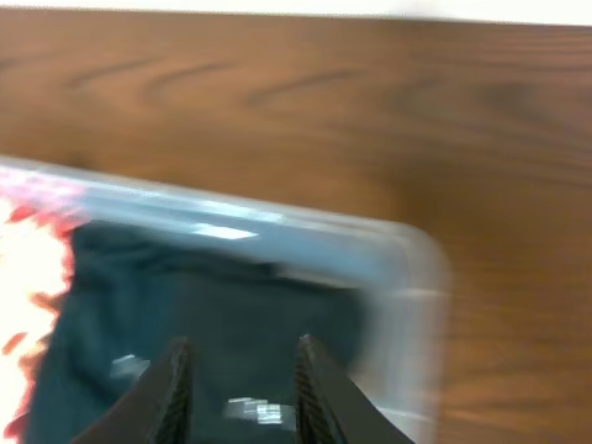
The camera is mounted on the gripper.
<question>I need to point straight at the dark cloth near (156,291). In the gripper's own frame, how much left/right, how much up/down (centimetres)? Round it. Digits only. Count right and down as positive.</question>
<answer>(-7, 10)</answer>
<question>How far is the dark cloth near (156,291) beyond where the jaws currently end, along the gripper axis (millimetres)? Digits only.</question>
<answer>175</answer>
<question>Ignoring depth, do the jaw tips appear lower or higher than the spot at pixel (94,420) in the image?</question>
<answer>higher</answer>
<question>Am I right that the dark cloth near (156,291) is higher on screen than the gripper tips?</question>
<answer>yes</answer>
